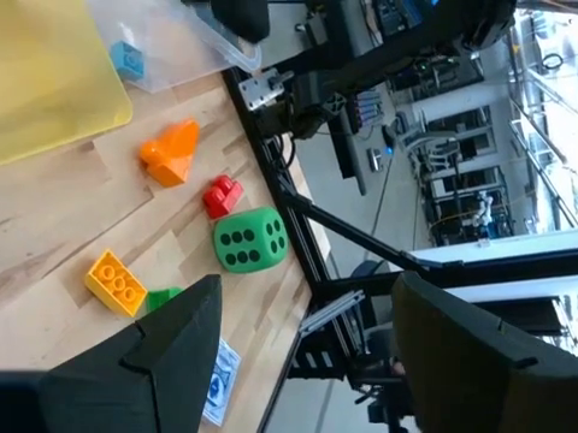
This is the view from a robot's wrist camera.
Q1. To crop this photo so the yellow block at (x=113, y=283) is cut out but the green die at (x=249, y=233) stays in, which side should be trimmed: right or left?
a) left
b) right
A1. a

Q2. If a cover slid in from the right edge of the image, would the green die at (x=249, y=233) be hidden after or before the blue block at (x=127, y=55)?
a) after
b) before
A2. b

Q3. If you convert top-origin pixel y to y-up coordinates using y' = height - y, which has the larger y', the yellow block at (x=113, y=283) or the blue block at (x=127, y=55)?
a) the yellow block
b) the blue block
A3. b

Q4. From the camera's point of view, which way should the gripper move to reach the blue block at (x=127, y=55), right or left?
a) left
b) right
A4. a

